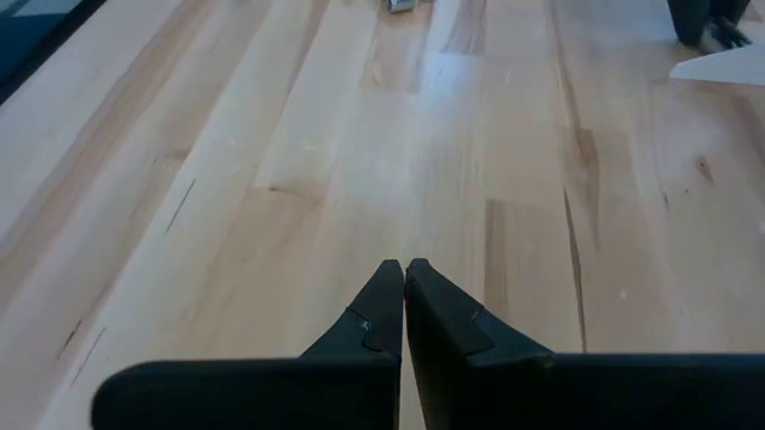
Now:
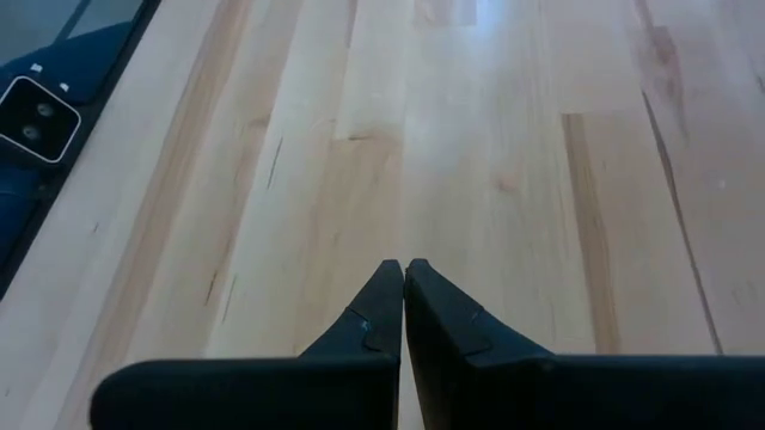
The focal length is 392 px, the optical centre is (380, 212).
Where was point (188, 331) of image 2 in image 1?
[23, 392]
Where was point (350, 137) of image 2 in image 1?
[270, 188]
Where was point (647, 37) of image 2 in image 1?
[574, 137]
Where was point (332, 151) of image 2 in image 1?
[248, 199]
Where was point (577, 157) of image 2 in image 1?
[495, 246]
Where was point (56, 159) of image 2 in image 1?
out of view
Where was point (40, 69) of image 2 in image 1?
out of view
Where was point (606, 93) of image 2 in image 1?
[531, 185]
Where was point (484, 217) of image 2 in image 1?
hidden
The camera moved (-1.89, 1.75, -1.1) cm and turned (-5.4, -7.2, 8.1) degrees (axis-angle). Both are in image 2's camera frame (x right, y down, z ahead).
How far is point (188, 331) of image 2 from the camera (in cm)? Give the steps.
Same point in image 1: (23, 392)
Lens distortion: small
With the camera's turn undone = (23, 392) rotated by (5.4, 7.2, -8.1) degrees = (137, 374)
Shift in x = 137 - 188 = -51 px
Pixels from centre = 137 - 380 = -243 px
Depth = (focal length * move right - pixels from centre * move ahead) / shift = (392 * (-1.89) - (-243) * (-1.1)) / (-51) = (-740.88 - 267.3) / (-51) = -1008.18 / (-51) = 19.8 cm
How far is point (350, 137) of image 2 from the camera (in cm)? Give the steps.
Same point in image 1: (270, 188)
Lens distortion: small
With the camera's turn undone = (270, 188) rotated by (5.4, 7.2, -8.1) degrees = (316, 164)
Shift in x = 316 - 350 = -34 px
Pixels from centre = 316 - 380 = -64 px
Depth = (focal length * move right - pixels from centre * move ahead) / shift = (392 * (-1.89) - (-64) * (-1.1)) / (-34) = (-740.88 - 70.4) / (-34) = -811.28 / (-34) = 23.9 cm
